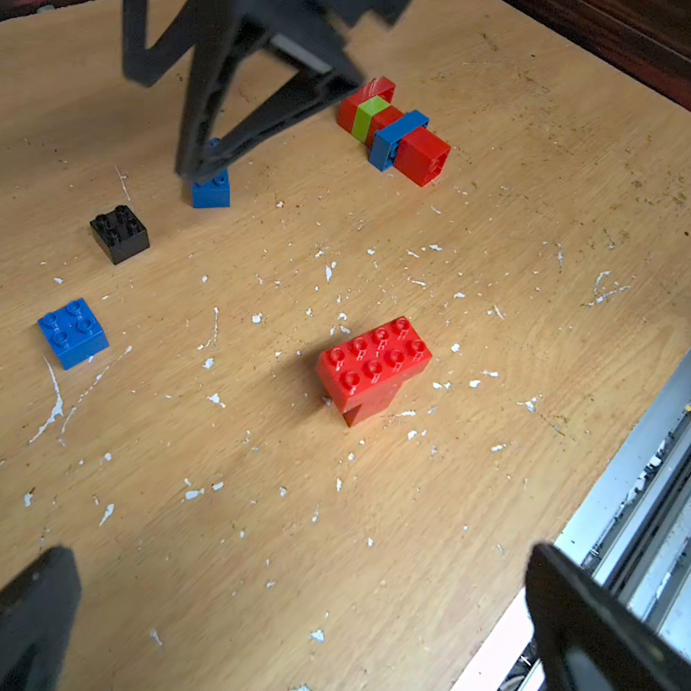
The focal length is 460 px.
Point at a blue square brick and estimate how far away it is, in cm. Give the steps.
Position in the image: (72, 330)
Opposite edges: (60, 309), (87, 358)
Apparent size = √((87 - 60)² + (358 - 309)²) = 56 px
Physical size ≈ 3.6 cm
Distance from the camera = focal length · physical size / apparent size = 460 · 3.6 / 56 = 29.6 cm
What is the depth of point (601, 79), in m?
0.613
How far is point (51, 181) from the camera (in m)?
0.394
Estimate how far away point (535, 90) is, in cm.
57.5
